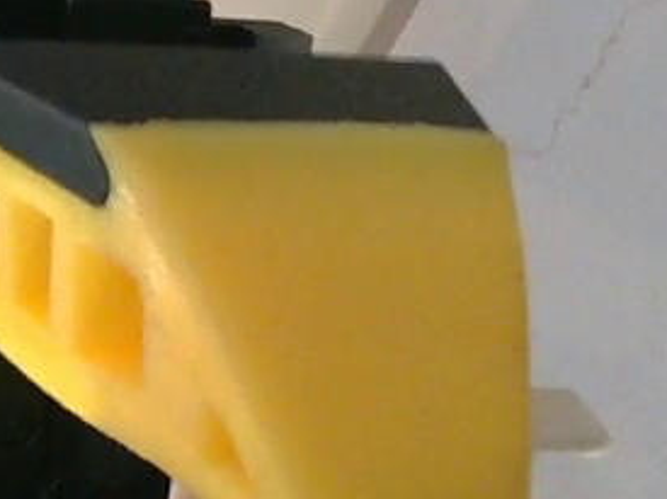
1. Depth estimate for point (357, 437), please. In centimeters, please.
6.4 centimeters
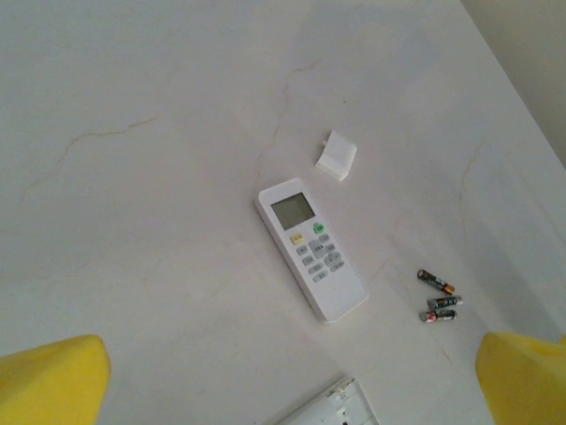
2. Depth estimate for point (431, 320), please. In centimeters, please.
36.3 centimeters
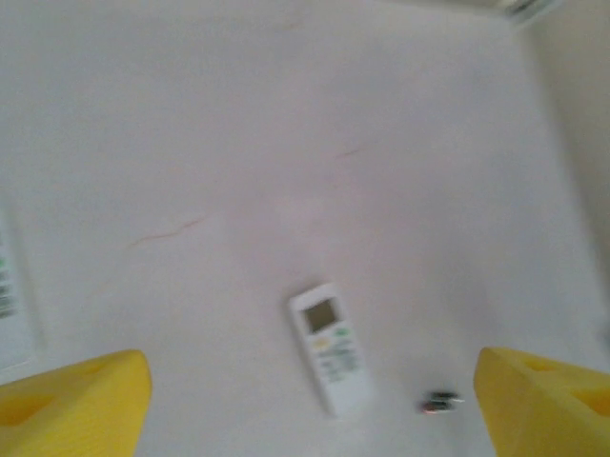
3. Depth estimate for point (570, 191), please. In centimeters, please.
64.1 centimeters
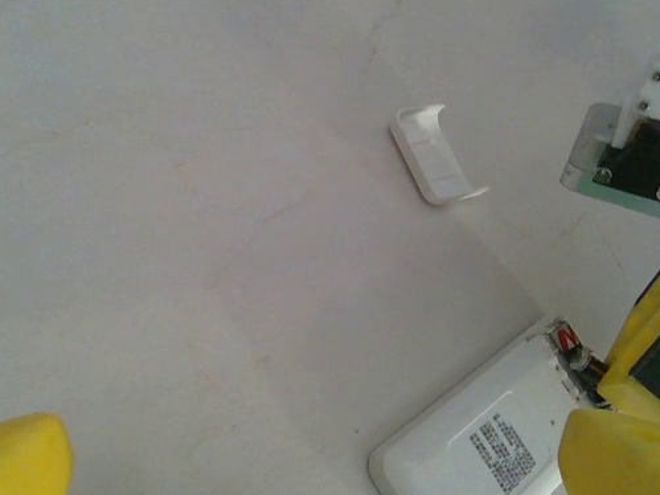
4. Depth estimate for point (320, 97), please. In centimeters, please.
27.2 centimeters
